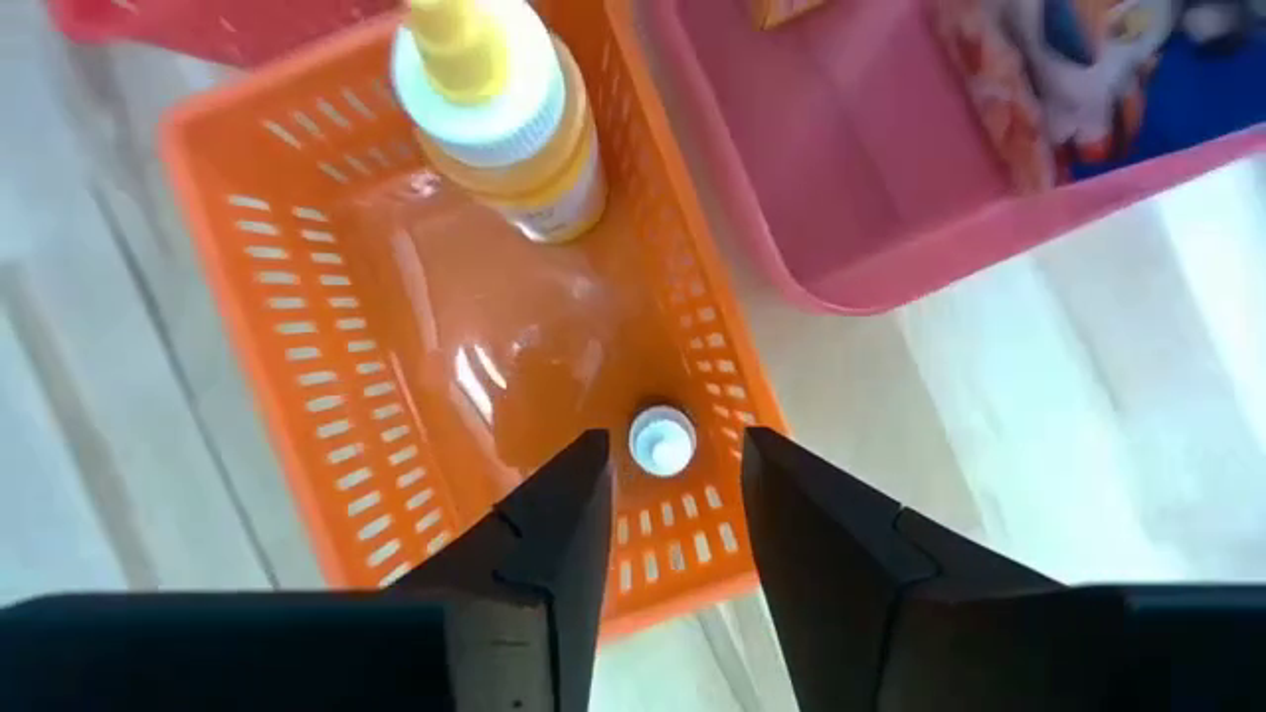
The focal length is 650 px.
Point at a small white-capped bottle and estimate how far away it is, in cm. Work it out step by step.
Pixel: (663, 440)
Edges: (661, 406), (661, 477)
Apparent size = 477 - 406 = 71 px
True size: about 1.8 cm
Distance = focal length * true size / apparent size = 650 * 1.8 / 71 = 16.5 cm
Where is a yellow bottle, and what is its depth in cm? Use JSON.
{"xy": [491, 103], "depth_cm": 10.8}
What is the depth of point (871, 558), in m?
0.065
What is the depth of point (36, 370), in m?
0.211
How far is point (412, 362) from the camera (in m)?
0.205
